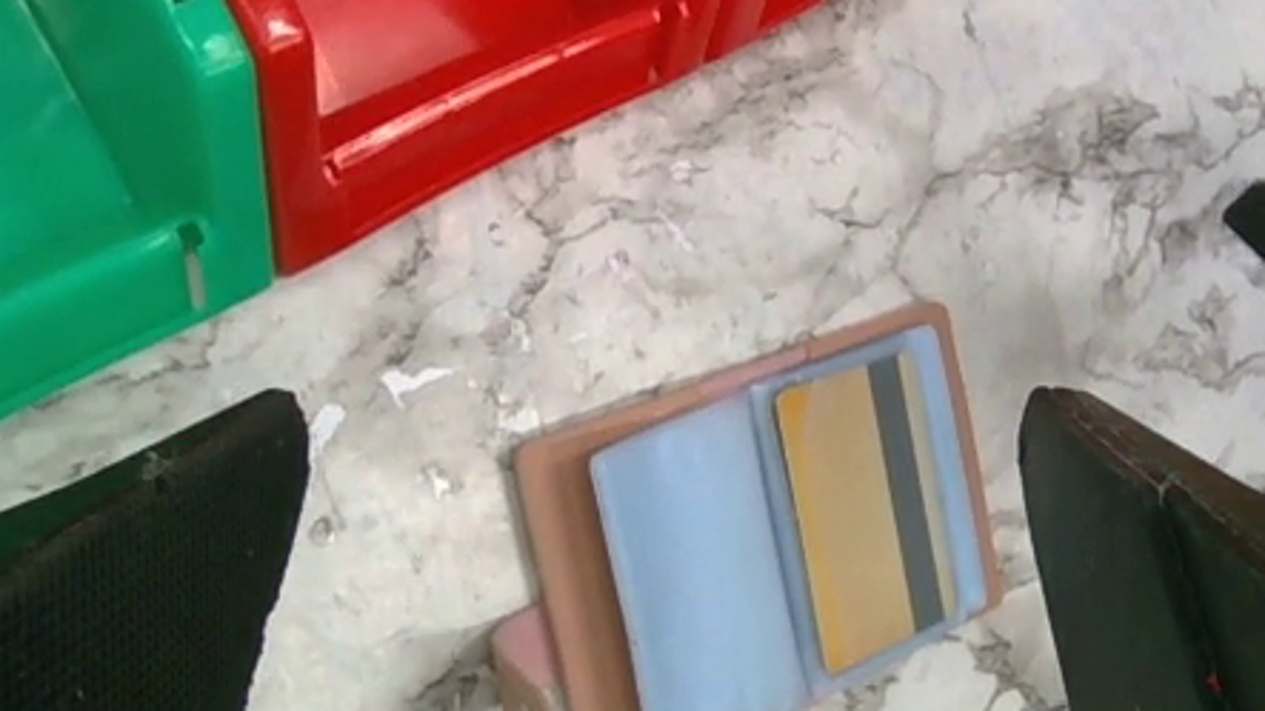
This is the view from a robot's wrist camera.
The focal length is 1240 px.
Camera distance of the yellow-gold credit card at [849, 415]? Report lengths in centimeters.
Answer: 37.0 cm
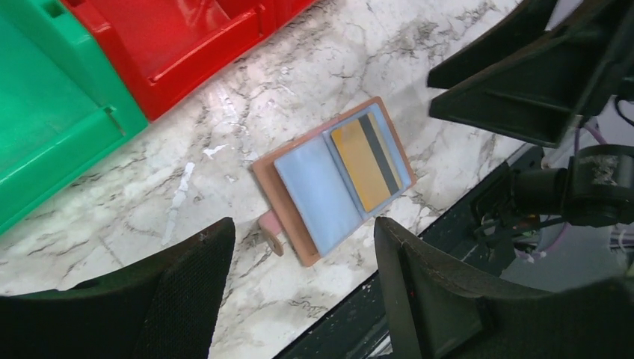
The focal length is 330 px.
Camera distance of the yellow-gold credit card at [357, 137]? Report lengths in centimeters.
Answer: 31.3 cm
